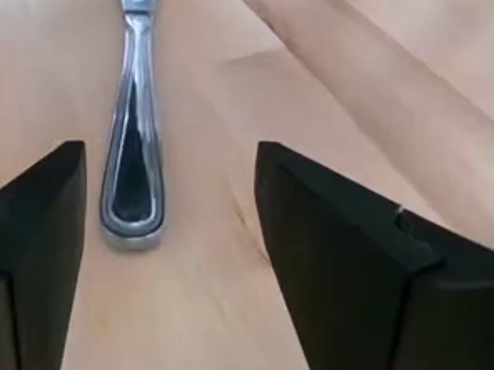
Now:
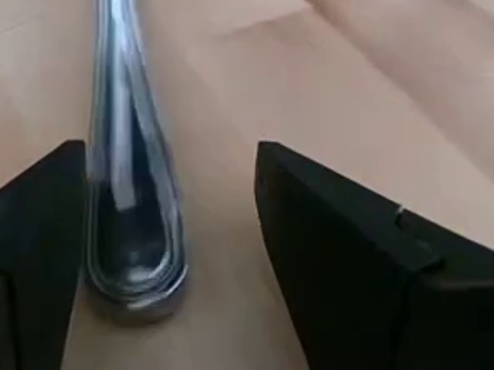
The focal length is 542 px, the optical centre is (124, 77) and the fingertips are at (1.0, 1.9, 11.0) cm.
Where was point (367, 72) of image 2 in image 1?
[323, 94]
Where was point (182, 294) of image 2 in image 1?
[162, 235]
